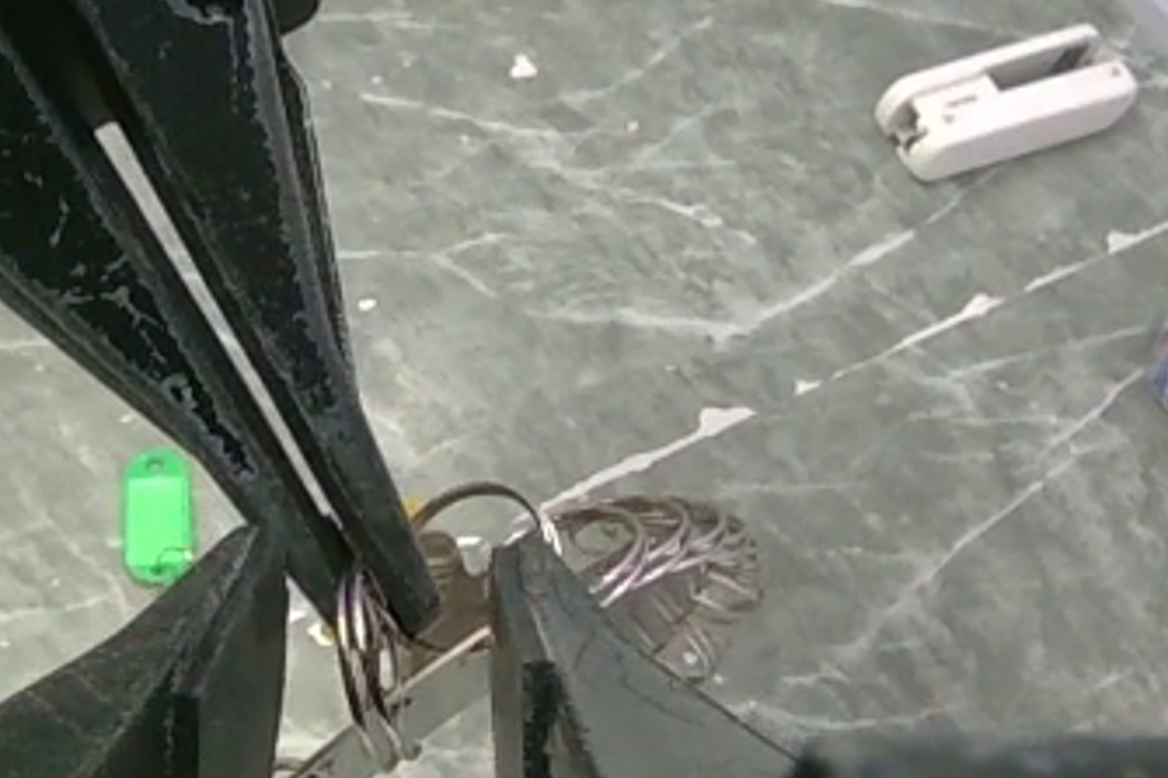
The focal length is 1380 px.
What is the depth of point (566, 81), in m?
0.57
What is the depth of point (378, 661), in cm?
15.7
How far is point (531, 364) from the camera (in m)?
0.50
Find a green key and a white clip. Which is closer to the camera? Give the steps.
Green key: pixel (155, 483), depth ≈ 46.7 cm
White clip: pixel (984, 109), depth ≈ 54.3 cm
Comparison: 46.7 < 54.3
Closer to the camera: green key
